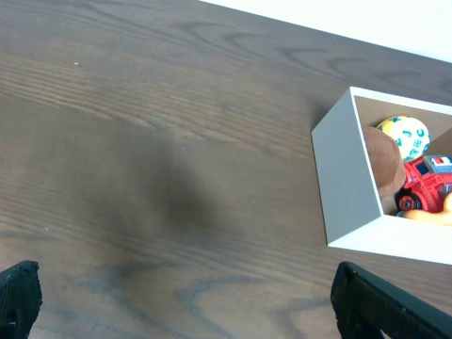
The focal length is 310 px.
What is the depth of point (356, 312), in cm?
8.3
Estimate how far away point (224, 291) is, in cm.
34.4
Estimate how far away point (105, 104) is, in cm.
44.5
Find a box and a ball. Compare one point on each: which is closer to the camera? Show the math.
Box: pixel (364, 230), depth ≈ 34.0 cm
Ball: pixel (404, 128), depth ≈ 39.7 cm
Comparison: 34.0 < 39.7
Closer: box
